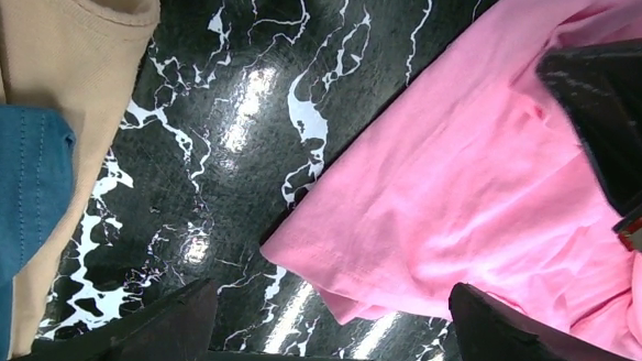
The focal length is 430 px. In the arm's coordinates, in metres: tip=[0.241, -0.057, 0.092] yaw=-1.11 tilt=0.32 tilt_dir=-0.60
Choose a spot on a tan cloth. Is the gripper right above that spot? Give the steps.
Tan cloth: pixel (73, 23)
Where the gripper would land: (289, 162)
Offset right in the picture ≈ -0.068 m
Offset up in the picture ≈ 0.074 m
Picture right, in the arm's axes = (cos(yaw), sin(yaw)) = (cos(-1.11), sin(-1.11)) = (0.445, -0.896)
Picture up, in the arm's axes = (-sin(yaw), cos(yaw)) = (0.896, 0.445)
Move = offset right · picture right + offset up · picture up = -0.068 · (0.445, -0.896) + 0.074 · (0.896, 0.445) = (0.036, 0.094) m
Target = tip + move = (0.241, -0.057) + (0.036, 0.094) = (0.277, 0.037) m
Distance to move = √(0.036² + 0.094²) = 0.101 m
Lined up (within 0.02 m)? 0.101 ≥ 0.02, so no
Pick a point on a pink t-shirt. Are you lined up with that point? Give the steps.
Pink t-shirt: pixel (466, 185)
Where the gripper would land: (289, 162)
Offset right in the picture ≈ 0.100 m
Offset up in the picture ≈ -0.027 m
Picture right, in the arm's axes = (cos(yaw), sin(yaw)) = (cos(-1.11), sin(-1.11)) = (0.445, -0.896)
Picture up, in the arm's axes = (-sin(yaw), cos(yaw)) = (0.896, 0.445)
Move = offset right · picture right + offset up · picture up = 0.100 · (0.445, -0.896) + (-0.027) · (0.896, 0.445) = (0.020, -0.102) m
Target = tip + move = (0.241, -0.057) + (0.020, -0.102) = (0.261, -0.159) m
Distance to move = √(0.020² + (-0.102)²) = 0.104 m
Lined up (within 0.02 m)? 0.104 ≥ 0.02, so no
